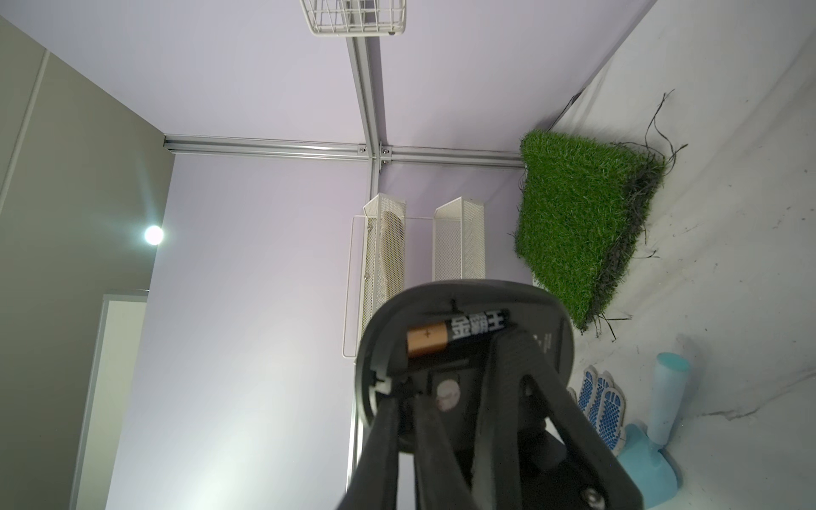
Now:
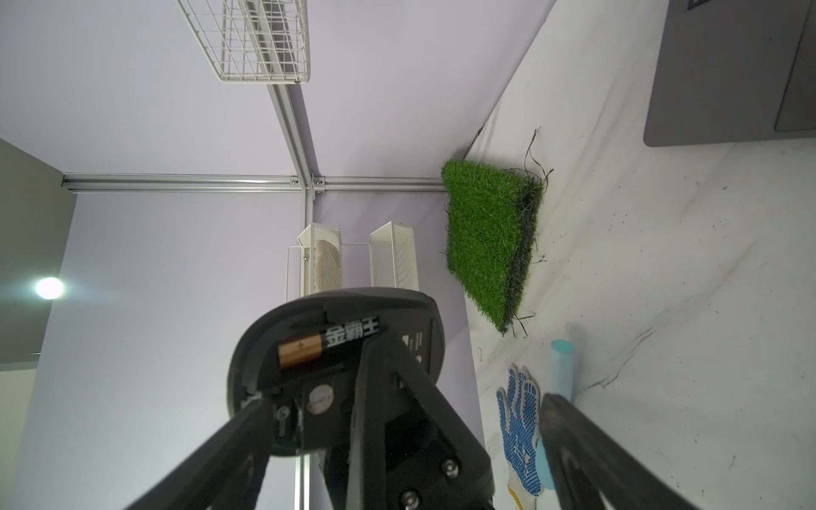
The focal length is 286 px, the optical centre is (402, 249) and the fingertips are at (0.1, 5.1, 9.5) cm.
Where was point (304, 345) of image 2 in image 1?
[430, 334]
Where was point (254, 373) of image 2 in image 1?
[384, 359]
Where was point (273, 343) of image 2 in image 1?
[402, 328]
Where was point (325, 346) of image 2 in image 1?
[450, 337]
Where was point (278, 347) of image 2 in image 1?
[406, 333]
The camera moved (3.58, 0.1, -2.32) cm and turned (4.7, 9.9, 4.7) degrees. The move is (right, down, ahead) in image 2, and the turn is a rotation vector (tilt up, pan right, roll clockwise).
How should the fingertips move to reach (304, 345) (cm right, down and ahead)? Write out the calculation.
In image 1: (430, 334)
Lens distortion: small
Corrected for the turn = (430, 334) rotated by (-4.7, -9.9, -4.7) degrees = (389, 359)
Shift in x = 389 − 304 = 85 px
Pixels from centre = 389 − 402 = -13 px
Depth = (focal length × move right − pixels from centre × move ahead) / shift = (286 × 3.58 − (-13) × (-2.32)) / 85 = (1023.88 − 30.16) / 85 = 993.72 / 85 = 11.7 cm
Right of the camera ≈ -4.0 cm
Down from the camera ≈ 3.7 cm
From the fingertips = (right, down, depth) − fingertips = (-4.0, 3.7, 11.7) − (0.1, 5.1, 9.5) = (-4.1, -1.4, 2.2) cm
Would the fingertips close on that exact spot? no
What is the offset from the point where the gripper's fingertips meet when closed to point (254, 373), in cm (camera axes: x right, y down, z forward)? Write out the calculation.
In image 1: (384, 359)
Lens distortion: small
Corrected for the turn = (384, 359) rotated by (-4.7, -9.9, -4.7) degrees = (343, 393)
Shift in x = 343 − 254 = 89 px
Pixels from centre = 343 − 402 = -59 px
Depth = (focal length × move right − pixels from centre × move ahead) / shift = (286 × 3.58 − (-59) × (-2.32)) / 89 = (1023.88 − 136.88) / 89 = 887 / 89 = 10.0 cm
Right of the camera ≈ -5.2 cm
Down from the camera ≈ 4.0 cm
From the fingertips = (right, down, depth) − fingertips = (-5.2, 4.0, 10.0) − (0.1, 5.1, 9.5) = (-5.3, -1.1, 0.5) cm
Would the fingertips close on that exact spot? no
